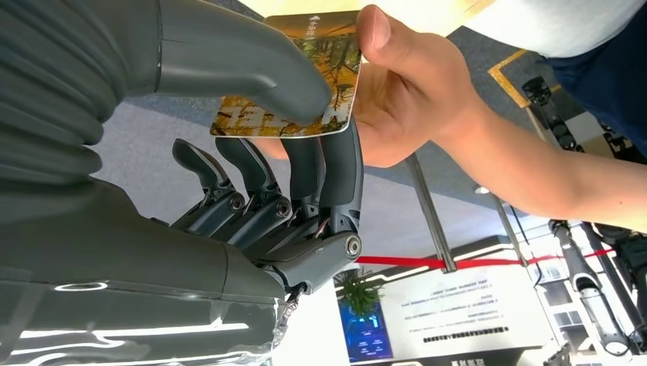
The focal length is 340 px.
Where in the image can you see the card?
(342, 67)

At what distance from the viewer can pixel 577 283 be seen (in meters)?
1.50
